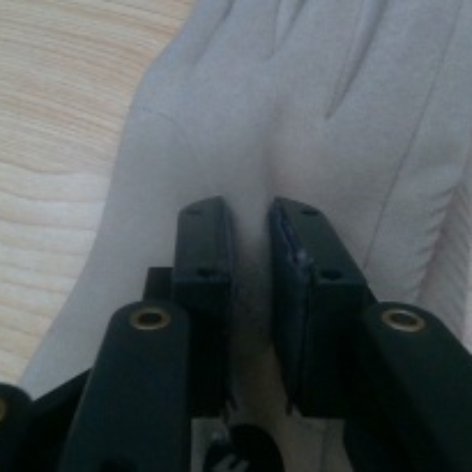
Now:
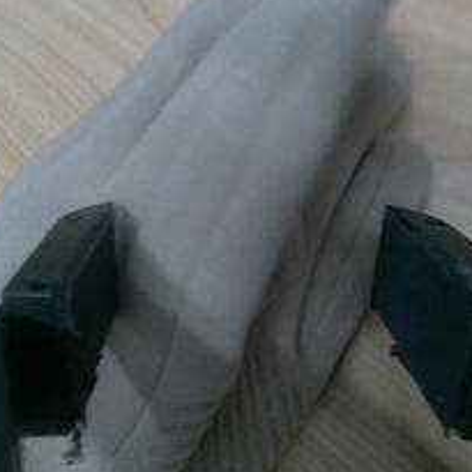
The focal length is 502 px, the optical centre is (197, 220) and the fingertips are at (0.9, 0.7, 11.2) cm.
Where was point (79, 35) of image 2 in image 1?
[84, 15]
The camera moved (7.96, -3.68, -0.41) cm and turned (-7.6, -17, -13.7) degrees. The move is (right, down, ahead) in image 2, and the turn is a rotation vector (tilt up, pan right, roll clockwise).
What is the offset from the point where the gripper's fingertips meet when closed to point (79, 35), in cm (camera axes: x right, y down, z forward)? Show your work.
In image 1: (84, 15)
Lens distortion: small
Without the rotation = (84, 15) rotated by (7.6, 17, 13.7) degrees = (294, -70)
Disparity in x = 294 - 79 = 215 px
Pixels from centre = 294 - 197 = 97 px
Depth = (focal length · move right - pixels from centre · move ahead) / disparity = (502 · 7.96 - 97 · (-0.41)) / 215 = (3995.92 - (-39.77)) / 215 = 4035.69 / 215 = 18.8 cm
Right of the camera = (x - centre x) · depth / focal length = (79 - 197) · 18.8 / 502 = -4.4 cm
Down from the camera = (y - centre y) · depth / focal length = (35 - 220) · 18.8 / 502 = -6.9 cm
Offset = (right, down, depth) - fingertips = (-4.4, -6.9, 18.8) - (0.9, 0.7, 11.2) = (-5.3, -7.6, 7.6) cm
Would the fingertips close on that exact spot? no
